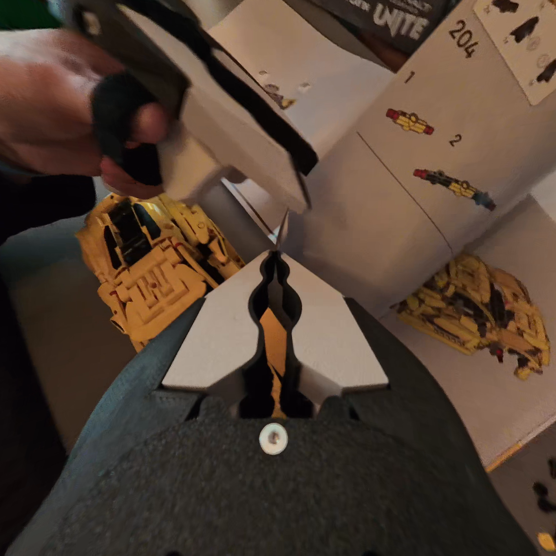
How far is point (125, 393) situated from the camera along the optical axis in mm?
62

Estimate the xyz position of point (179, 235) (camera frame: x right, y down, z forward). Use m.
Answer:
(-0.082, -0.035, 0.195)

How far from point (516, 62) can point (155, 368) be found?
20.7cm

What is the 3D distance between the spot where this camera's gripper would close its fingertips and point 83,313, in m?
0.248

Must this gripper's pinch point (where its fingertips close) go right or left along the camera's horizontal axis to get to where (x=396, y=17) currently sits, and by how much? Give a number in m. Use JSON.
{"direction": "right", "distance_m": 0.116}

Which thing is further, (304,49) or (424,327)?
(304,49)

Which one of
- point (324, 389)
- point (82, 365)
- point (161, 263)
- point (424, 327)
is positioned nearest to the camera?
point (324, 389)

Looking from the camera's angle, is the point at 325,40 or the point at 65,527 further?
the point at 325,40

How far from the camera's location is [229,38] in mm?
284

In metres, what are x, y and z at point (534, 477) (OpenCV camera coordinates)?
(0.194, 0.151, 0.177)

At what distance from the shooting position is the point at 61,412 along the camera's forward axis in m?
0.244

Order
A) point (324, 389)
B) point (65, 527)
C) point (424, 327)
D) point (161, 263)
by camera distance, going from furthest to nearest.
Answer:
point (424, 327) > point (161, 263) > point (324, 389) > point (65, 527)

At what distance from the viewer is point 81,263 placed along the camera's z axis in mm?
272

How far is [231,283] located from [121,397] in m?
0.056

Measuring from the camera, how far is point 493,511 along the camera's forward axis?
0.141 feet

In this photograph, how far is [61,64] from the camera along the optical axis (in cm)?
10.8

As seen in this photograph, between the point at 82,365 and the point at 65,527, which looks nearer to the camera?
the point at 65,527

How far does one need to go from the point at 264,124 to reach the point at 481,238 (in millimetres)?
203

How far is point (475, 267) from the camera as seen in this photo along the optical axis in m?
0.202

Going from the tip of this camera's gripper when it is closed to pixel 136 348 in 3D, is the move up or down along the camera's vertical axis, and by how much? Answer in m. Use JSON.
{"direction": "down", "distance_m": 0.071}

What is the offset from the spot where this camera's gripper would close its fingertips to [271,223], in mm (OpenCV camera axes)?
(-5, -39, 79)

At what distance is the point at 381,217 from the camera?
0.145 meters

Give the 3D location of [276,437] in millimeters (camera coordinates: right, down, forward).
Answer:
(0, 36, 52)

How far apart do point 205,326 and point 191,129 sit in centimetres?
8.0

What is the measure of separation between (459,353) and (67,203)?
1.199 feet

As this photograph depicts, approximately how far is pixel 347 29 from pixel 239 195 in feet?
0.764

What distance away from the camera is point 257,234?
0.245 meters
